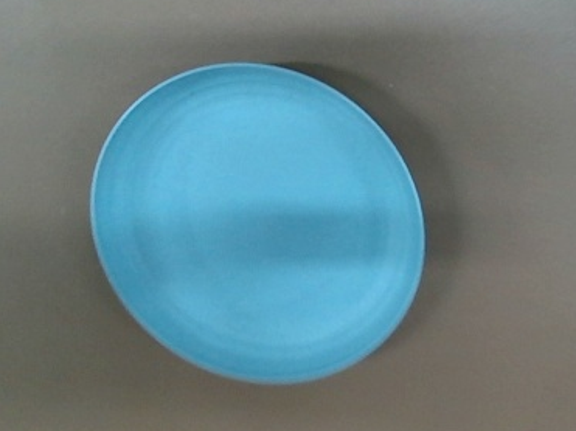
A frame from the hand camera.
the light blue plate at (258, 216), width
Use mm. Roughly is fine. Tell me briefly. Maybe 200 millimetres.
What's the distance from my viewpoint to the light blue plate at (258, 216) (mm)? Roughly is fine. Tell me briefly. Estimated at 366 millimetres.
